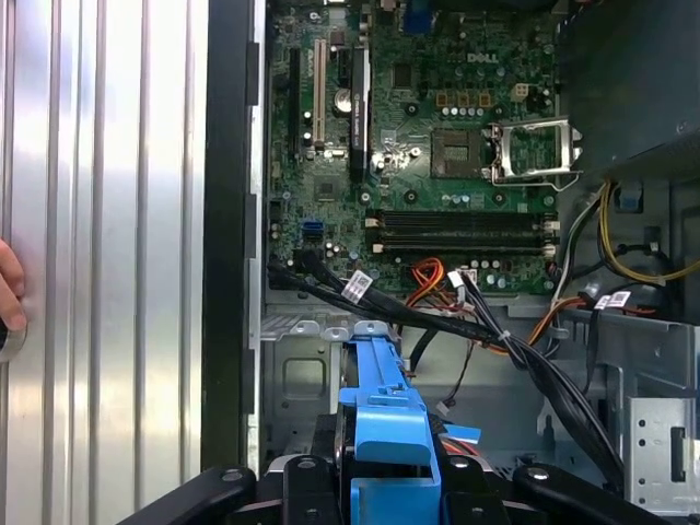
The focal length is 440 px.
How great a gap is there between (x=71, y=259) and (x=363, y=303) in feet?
0.88

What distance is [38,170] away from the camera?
1.242 feet

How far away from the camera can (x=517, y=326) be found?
375mm

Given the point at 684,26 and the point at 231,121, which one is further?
the point at 684,26

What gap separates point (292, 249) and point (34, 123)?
0.849ft

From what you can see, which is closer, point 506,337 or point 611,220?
point 506,337

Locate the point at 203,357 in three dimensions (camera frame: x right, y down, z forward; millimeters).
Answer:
(-68, 42, 205)

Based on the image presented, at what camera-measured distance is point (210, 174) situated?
20.7 cm

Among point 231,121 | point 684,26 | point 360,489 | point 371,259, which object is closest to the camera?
point 360,489

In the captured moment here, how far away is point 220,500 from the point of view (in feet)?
0.32

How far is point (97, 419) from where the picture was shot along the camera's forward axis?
377 mm

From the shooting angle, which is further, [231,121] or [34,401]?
[34,401]

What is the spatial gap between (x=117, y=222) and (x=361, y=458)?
35.3cm

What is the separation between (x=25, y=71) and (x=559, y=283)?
1.632ft

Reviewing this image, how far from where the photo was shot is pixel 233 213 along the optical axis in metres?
0.21

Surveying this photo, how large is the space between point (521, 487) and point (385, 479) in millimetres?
35

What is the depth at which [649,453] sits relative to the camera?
8.69 inches

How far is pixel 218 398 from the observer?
0.20 m

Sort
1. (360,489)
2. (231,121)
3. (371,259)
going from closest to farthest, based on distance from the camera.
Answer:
(360,489) → (231,121) → (371,259)

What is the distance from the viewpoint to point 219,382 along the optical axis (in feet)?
0.67

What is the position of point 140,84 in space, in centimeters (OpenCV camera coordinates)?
(-18.4, -16.2, 38.2)

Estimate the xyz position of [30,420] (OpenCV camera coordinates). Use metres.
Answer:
(-0.278, 0.134, 0.376)
